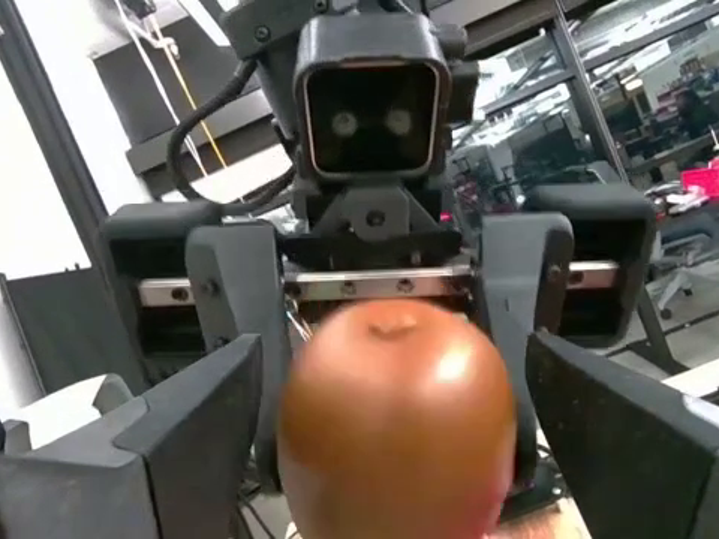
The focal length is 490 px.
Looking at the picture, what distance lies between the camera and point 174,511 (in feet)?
0.216

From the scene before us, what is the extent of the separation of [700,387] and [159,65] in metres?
3.649

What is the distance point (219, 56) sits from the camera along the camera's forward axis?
3.330m

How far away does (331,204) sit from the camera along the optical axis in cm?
16.6

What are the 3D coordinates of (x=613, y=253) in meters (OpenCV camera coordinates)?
(0.084, -0.005, 0.160)

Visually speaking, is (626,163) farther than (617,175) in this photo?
Yes

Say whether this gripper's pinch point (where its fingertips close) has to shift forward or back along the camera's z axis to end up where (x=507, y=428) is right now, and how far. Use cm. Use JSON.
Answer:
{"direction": "back", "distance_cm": 1.7}

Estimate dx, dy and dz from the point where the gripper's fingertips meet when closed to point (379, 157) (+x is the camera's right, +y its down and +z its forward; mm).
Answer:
(-2, -57, 58)

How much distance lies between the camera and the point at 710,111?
3566 millimetres

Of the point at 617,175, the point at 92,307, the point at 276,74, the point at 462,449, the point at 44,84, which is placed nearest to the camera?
the point at 462,449

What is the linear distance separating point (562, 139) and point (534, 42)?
0.747 metres

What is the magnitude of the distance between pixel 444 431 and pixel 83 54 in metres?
4.224

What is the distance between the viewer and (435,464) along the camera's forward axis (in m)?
0.085

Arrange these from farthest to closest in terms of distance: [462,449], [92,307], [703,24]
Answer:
[703,24]
[92,307]
[462,449]

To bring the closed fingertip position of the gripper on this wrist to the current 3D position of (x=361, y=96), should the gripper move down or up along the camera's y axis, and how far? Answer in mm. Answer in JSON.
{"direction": "up", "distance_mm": 74}

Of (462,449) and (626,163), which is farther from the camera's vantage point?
(626,163)

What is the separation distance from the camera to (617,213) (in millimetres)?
154

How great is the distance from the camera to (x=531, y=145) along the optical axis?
366.0 cm

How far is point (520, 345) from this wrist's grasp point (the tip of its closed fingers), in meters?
0.034

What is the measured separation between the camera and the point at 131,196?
3.440 metres

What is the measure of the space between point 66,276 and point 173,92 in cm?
145.2

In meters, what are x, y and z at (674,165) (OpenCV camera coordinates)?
(2.290, -0.756, 3.511)

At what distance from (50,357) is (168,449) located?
3150 millimetres

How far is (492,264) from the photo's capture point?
13.7 centimetres

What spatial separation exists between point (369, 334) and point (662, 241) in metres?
3.524

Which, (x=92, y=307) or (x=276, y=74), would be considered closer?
(x=276, y=74)

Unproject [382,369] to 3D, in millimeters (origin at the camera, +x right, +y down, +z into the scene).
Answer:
(4, 18, 88)
